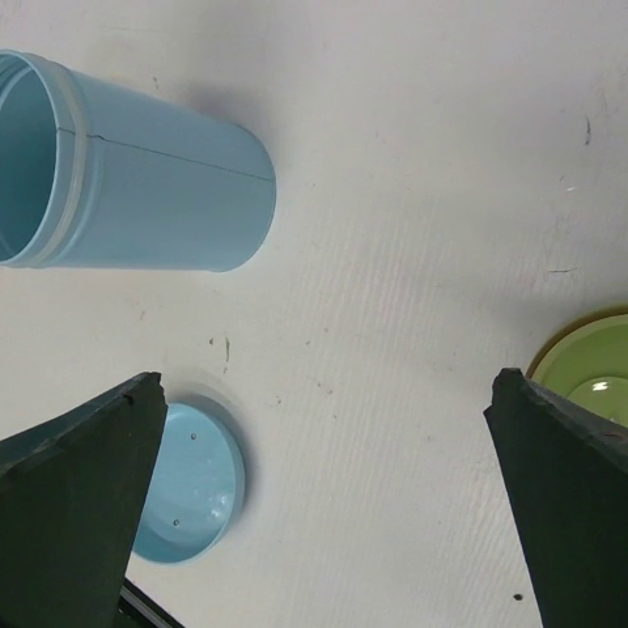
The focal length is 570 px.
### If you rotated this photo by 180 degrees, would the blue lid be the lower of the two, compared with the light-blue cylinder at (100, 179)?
No.

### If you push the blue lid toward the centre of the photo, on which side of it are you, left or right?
Left.

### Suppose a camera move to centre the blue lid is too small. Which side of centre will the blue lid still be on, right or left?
Left.

